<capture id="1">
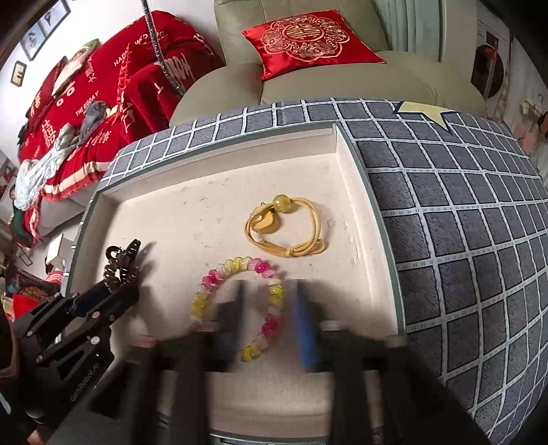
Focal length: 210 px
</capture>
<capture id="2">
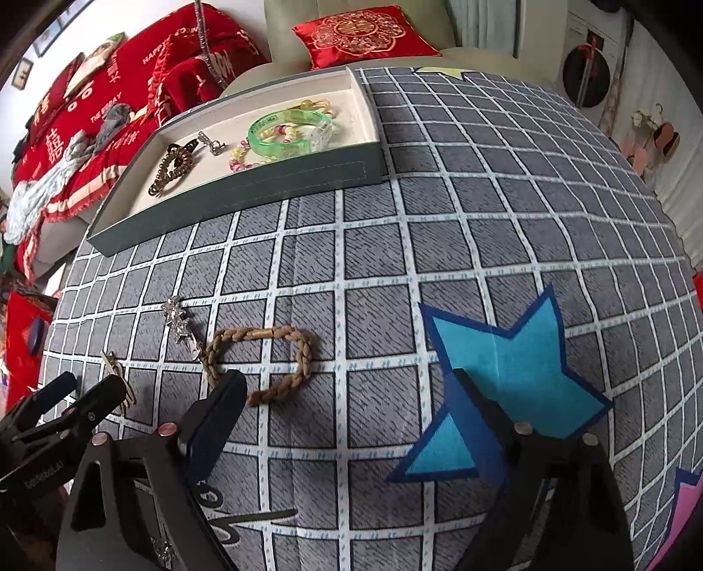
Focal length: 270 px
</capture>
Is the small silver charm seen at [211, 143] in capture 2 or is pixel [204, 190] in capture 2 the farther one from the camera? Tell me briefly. Farther: the small silver charm seen at [211, 143] in capture 2
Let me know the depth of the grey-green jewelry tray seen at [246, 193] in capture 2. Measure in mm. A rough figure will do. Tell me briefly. 172 mm or so.
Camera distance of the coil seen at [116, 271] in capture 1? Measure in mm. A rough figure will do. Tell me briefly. Looks like 161 mm.
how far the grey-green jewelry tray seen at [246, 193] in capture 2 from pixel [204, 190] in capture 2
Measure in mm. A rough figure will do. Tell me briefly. About 32 mm, straight-line.
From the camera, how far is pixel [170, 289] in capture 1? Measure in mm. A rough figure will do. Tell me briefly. Roughly 150 mm from the viewpoint.
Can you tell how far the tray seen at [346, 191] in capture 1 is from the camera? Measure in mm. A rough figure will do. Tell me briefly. Looks like 155 mm.
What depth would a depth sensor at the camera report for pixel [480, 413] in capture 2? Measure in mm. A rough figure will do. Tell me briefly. 73 mm, roughly.
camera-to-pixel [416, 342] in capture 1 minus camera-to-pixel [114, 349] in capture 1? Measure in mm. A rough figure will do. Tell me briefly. Looks like -38 mm.
